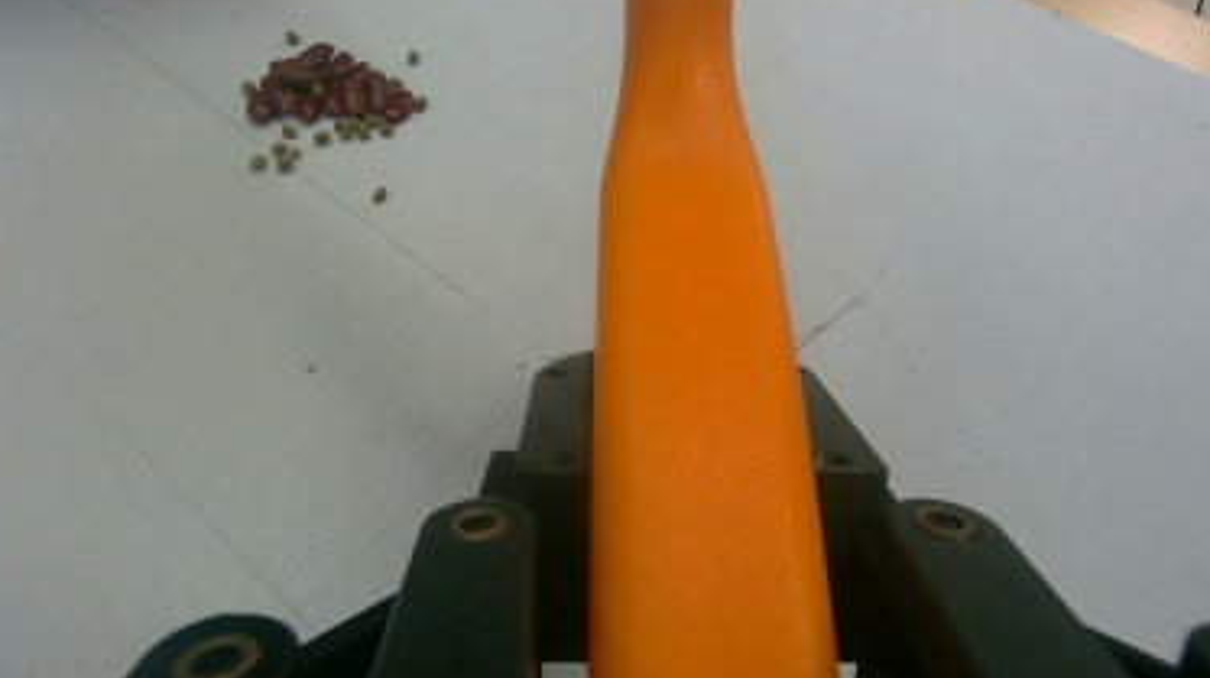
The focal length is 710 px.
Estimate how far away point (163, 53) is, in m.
0.264
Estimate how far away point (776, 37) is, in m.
0.300
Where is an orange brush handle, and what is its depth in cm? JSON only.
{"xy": [715, 640], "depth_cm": 6.5}
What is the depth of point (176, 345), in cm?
20.0
